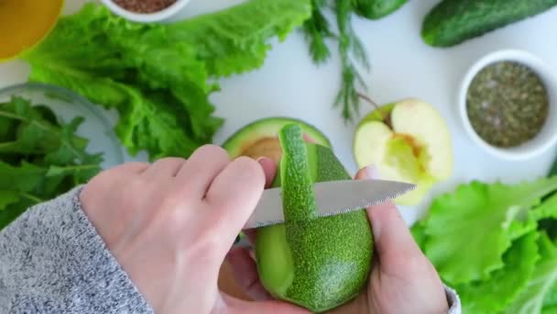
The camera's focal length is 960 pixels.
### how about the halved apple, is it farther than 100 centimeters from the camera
no

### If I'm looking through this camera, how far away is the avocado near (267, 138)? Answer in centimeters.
68.4 centimeters

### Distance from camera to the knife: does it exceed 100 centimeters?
no

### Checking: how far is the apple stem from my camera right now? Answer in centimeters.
71.7 centimeters

